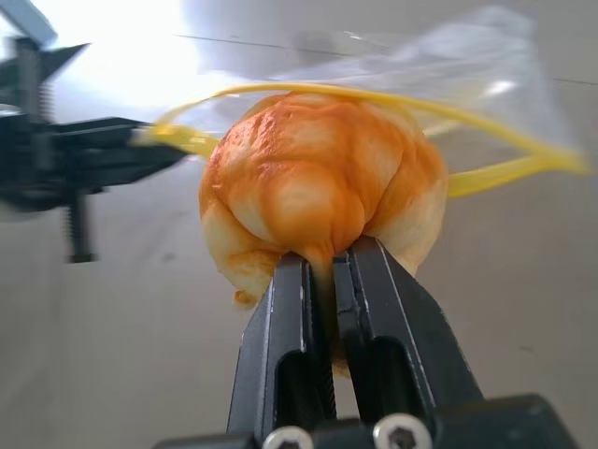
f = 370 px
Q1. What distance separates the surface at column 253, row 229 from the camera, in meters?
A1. It's about 0.091 m away.

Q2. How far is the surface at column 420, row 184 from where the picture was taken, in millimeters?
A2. Its depth is about 99 mm.

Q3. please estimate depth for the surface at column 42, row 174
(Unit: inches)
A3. Somewhere near 7.3 in.

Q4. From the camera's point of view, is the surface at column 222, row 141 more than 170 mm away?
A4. no

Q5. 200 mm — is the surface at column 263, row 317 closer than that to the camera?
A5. yes

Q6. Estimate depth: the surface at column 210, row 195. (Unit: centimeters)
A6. Close to 10.3 cm.

